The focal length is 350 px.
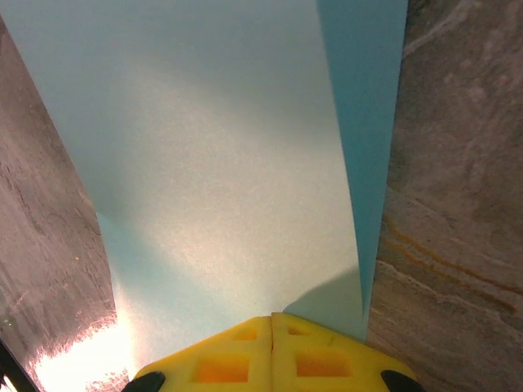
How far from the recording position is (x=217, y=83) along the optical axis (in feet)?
0.27

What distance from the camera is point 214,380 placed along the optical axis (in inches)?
2.87

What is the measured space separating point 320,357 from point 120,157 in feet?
0.29

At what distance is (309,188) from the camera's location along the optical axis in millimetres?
75

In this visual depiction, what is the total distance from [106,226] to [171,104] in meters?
0.07

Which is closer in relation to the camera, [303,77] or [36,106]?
[303,77]

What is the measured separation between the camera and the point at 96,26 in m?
0.11

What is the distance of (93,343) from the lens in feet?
0.60

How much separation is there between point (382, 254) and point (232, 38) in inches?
2.19

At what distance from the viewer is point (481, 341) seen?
62 mm

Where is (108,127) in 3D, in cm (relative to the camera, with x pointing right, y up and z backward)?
(-5.2, 2.3, -11.9)

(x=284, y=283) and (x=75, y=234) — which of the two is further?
(x=75, y=234)

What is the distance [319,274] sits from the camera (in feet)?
0.26

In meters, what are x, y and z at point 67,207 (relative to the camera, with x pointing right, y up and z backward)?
(-0.088, -0.005, -0.160)

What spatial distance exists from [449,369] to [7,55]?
8.00 inches

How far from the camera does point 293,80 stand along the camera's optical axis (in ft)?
0.23

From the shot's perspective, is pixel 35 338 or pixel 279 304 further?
pixel 35 338

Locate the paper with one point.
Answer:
(215,146)
